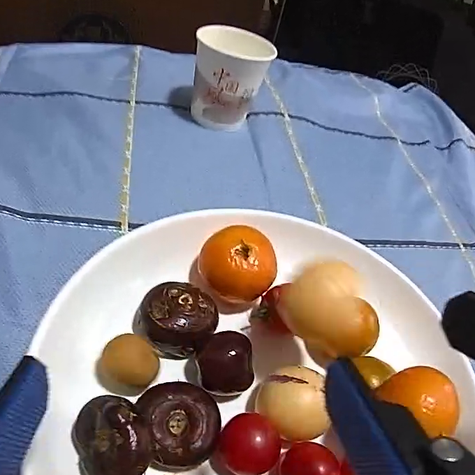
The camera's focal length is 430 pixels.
Prompt: A robot must accept the correct claim about distance to the camera. Which does it accept: the red tomato at column 309, row 468 is nearer or the paper cup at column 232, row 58 is nearer?
1) the paper cup is nearer
2) the red tomato is nearer
Response: 2)

Prompt: Pushing a blind up over this picture from the bottom, which disappears first: the paper cup or the red tomato at column 309, row 468?
1) the paper cup
2) the red tomato
Response: 2)

Prompt: If the red tomato at column 309, row 468 drifted to the right in the image and the paper cup didn't move, would the two get closer horizontally?
1) yes
2) no
Response: 2)

Prompt: The arm sets a ruler down so it separates the paper cup from the red tomato at column 309, row 468. Which side of the ruler is the paper cup on in the image, left or right?
1) left
2) right
Response: 1)

Prompt: Under the rule 'ignore the paper cup unless it is the nearer of it and the red tomato at column 309, row 468 to the lens', is the paper cup ignored?
1) no
2) yes
Response: 2)

Prompt: Should the robot plan a wider path for the red tomato at column 309, row 468 than for the paper cup?
1) no
2) yes
Response: 1)

